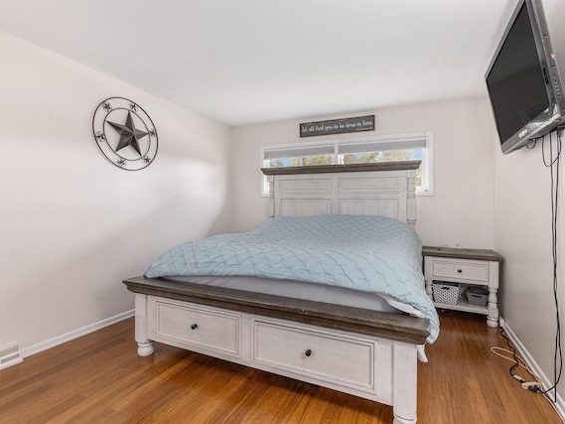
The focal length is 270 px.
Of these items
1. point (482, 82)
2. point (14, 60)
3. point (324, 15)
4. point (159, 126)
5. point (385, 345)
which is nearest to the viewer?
point (385, 345)

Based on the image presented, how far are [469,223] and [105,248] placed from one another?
370 cm

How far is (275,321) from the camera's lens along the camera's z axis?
1.52 m

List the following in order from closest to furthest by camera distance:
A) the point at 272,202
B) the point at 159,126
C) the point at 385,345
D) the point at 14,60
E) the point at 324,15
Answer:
the point at 385,345, the point at 324,15, the point at 14,60, the point at 159,126, the point at 272,202

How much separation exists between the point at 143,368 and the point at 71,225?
132 cm

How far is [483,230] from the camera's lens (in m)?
2.86

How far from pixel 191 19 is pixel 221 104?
1486 mm

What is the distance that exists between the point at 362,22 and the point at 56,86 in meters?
2.37

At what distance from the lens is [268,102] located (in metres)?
3.19

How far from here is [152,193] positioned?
2987mm

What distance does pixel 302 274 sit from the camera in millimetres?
1494

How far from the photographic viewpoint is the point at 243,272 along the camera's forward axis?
165cm

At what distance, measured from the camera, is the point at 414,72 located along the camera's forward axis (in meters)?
2.41

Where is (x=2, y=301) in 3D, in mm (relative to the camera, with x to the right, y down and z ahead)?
(-1922, 616, 1972)

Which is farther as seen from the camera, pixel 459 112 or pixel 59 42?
pixel 459 112

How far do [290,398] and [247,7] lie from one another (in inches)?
90.2

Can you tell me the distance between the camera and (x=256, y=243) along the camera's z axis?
2.12 metres

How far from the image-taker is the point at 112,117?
8.60ft

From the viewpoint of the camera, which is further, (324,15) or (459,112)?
(459,112)

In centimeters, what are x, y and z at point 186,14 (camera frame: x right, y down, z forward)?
(-60, -124, 174)

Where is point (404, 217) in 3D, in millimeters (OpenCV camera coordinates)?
(1376, 67, 2990)

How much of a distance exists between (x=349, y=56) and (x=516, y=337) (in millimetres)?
2526
